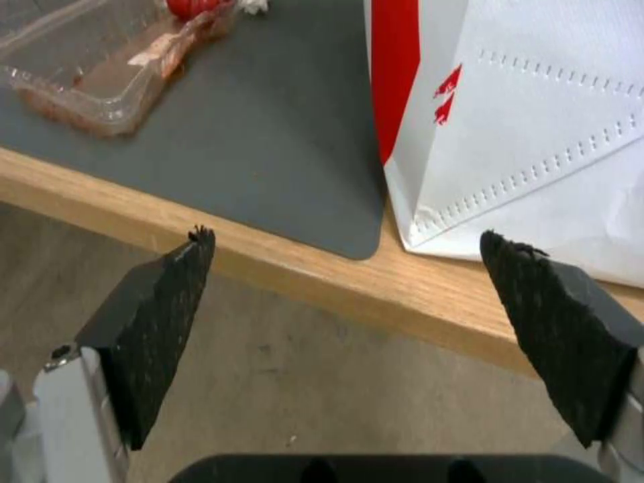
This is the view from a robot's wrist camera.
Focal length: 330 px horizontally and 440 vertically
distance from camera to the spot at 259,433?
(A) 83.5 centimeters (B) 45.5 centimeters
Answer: (A)
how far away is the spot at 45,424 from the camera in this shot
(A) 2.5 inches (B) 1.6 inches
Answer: (A)
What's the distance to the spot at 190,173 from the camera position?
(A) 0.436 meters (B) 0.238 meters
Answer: (B)
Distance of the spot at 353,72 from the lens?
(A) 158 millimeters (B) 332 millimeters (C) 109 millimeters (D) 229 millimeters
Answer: (B)
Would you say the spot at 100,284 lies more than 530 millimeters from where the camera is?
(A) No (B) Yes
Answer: (B)
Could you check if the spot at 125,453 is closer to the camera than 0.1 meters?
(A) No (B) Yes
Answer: (B)
